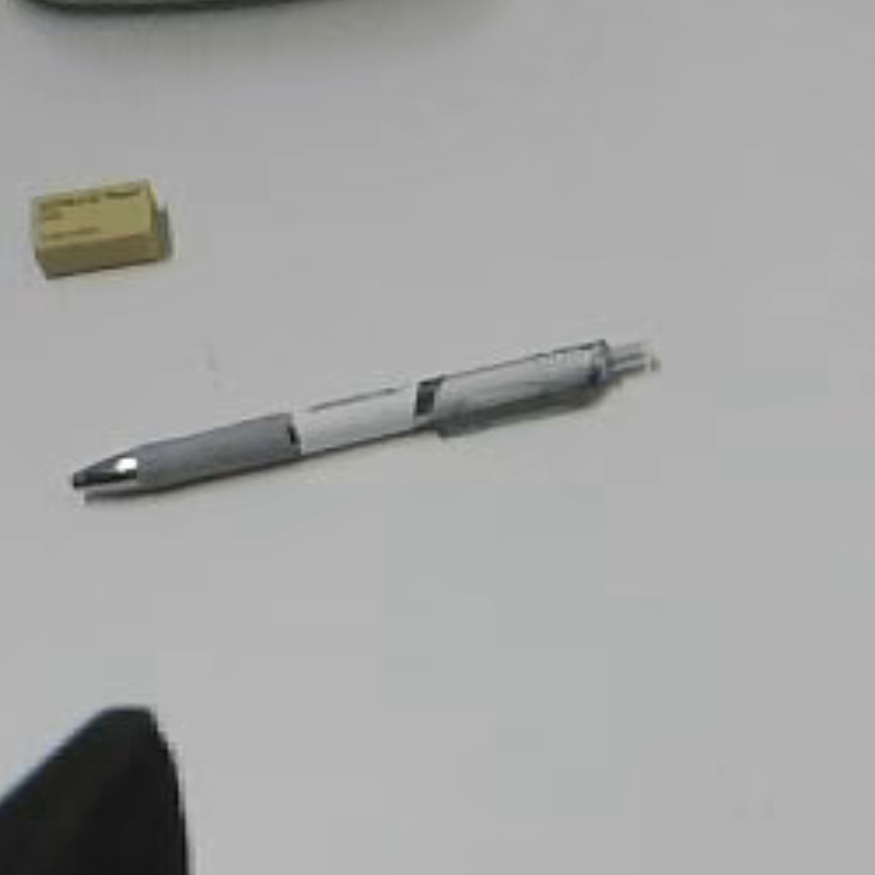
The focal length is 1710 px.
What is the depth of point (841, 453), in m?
0.424
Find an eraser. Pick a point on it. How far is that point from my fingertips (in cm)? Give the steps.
Where the fingertips would meet: at (595, 834), depth ≈ 12.1 cm
Eraser: at (103, 225), depth ≈ 46.1 cm
Forward = object depth - fingertip depth = 46.1 - 12.1 = 34.0 cm
Right of the fingertips ≈ -13.5 cm
Down from the fingertips ≈ -9.2 cm
Distance = √(forward² + right² + down²) = √(34.0² + (-13.5)² + (-9.2)²) = 37.7 cm
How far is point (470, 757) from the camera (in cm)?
37.4
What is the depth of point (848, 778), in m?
0.370
